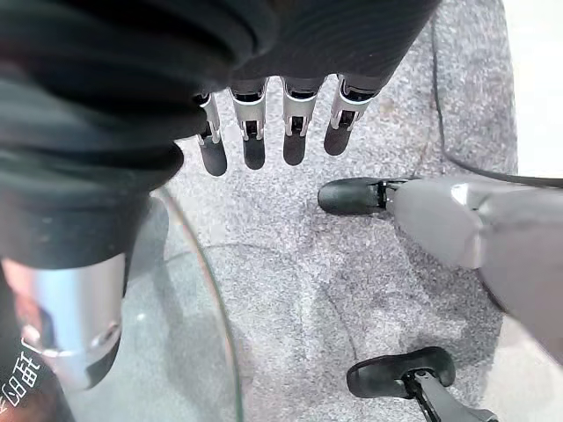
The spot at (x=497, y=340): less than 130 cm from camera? Yes
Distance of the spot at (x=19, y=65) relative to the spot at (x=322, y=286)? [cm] Straight line: 55.7 cm.
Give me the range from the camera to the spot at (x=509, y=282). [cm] The depth is 18.1 cm.
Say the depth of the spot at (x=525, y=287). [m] It's about 0.168 m away.
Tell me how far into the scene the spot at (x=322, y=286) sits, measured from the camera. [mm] Around 555 mm.
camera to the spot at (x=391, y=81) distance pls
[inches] Somewhere near 19.9 in.
